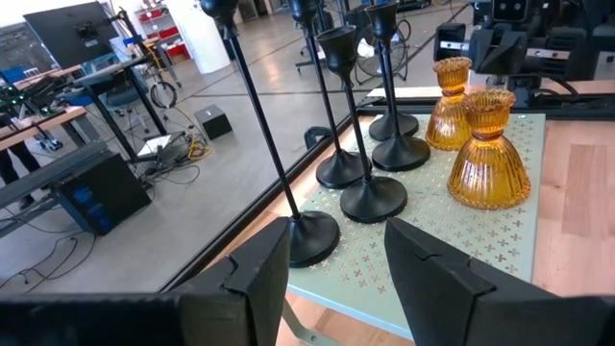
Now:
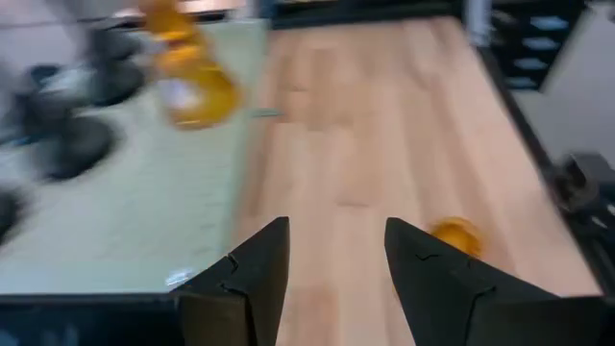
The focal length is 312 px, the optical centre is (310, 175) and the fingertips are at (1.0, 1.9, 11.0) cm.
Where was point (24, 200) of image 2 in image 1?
[339, 231]
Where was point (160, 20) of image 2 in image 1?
[492, 116]
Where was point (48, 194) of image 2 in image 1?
[354, 231]
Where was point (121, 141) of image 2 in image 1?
[409, 203]
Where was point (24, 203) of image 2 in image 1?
[339, 233]
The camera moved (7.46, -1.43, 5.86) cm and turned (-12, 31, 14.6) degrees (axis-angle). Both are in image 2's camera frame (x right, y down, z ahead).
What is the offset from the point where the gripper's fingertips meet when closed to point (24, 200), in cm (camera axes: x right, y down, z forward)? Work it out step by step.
Same point in image 1: (339, 231)
Lens distortion: small
Corrected for the turn = (339, 231) rotated by (12, -31, -14.6) degrees = (168, 180)
Disparity in x = 168 - 24 = 144 px
Pixels from centre = 168 - 310 = -142 px
Depth = (focal length · move right - pixels from centre · move ahead) / disparity = (312 · 7.46 - (-142) · 5.86) / 144 = (2327.52 - (-832.12)) / 144 = 3159.64 / 144 = 21.9 cm
Right of the camera ≈ -20.3 cm
Down from the camera ≈ 1.7 cm
From the fingertips = (right, down, depth) - fingertips = (-20.3, 1.7, 21.9) - (1.0, 1.9, 11.0) = (-21.3, -0.2, 10.9) cm
Would the fingertips close on that exact spot? no
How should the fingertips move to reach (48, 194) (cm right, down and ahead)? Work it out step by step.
Same point in image 1: (354, 231)
Lens distortion: small
Corrected for the turn = (354, 231) rotated by (12, -31, -14.6) degrees = (185, 175)
Disparity in x = 185 - 48 = 137 px
Pixels from centre = 185 - 310 = -125 px
Depth = (focal length · move right - pixels from centre · move ahead) / disparity = (312 · 7.46 - (-125) · 5.86) / 137 = (2327.52 - (-732.5)) / 137 = 3060.02 / 137 = 22.3 cm
Right of the camera ≈ -19.0 cm
Down from the camera ≈ 1.4 cm
From the fingertips = (right, down, depth) - fingertips = (-19.0, 1.4, 22.3) - (1.0, 1.9, 11.0) = (-20.0, -0.5, 11.3) cm
Would the fingertips close on that exact spot? no
